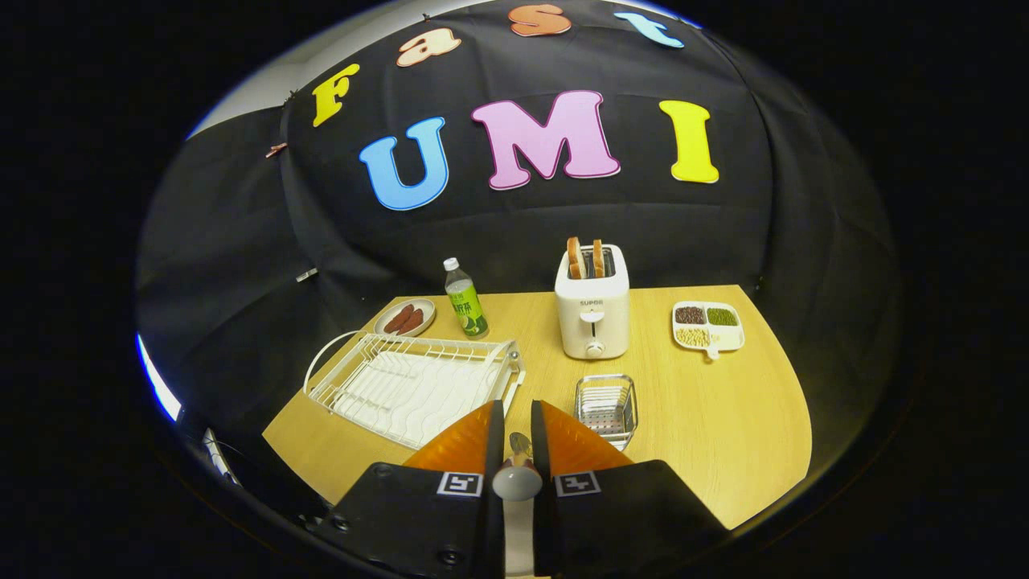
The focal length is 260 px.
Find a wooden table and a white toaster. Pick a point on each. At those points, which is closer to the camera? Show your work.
Wooden table: pixel (723, 418), depth ≈ 26.7 cm
White toaster: pixel (592, 303), depth ≈ 38.7 cm
Depths: 26.7 < 38.7
Answer: wooden table
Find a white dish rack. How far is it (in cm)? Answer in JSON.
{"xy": [414, 386], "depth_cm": 46.6}
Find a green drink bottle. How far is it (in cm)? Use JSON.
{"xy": [465, 299], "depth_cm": 52.7}
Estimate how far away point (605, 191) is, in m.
0.607
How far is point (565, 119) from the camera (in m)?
0.505
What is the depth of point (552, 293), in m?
0.700
